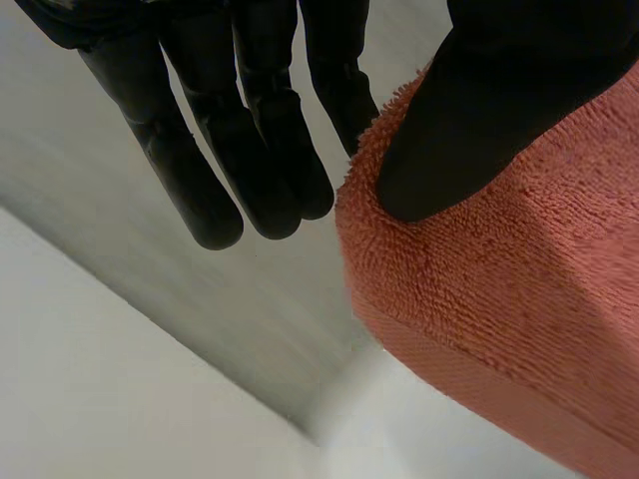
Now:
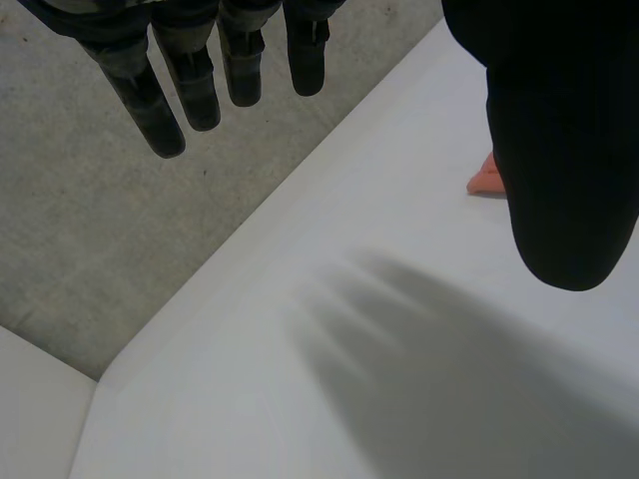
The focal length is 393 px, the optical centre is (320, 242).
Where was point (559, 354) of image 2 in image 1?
out of view
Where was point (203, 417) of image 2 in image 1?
out of view
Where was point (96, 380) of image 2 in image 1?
[301, 427]
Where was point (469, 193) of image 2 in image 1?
out of view
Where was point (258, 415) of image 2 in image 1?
out of view
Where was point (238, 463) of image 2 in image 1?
out of view
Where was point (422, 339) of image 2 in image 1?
out of view
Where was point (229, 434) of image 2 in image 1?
out of view
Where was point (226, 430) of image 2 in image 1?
out of view
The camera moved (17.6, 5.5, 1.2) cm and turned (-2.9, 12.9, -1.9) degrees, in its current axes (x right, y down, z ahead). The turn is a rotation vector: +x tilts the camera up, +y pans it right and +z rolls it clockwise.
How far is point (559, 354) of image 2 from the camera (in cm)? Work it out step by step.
Match in image 1: out of view, so can't triangulate
Depth by eye ≈ 15.7 cm
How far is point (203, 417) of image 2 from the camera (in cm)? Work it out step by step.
Match in image 1: out of view, so can't triangulate
Depth by eye ≈ 30.9 cm
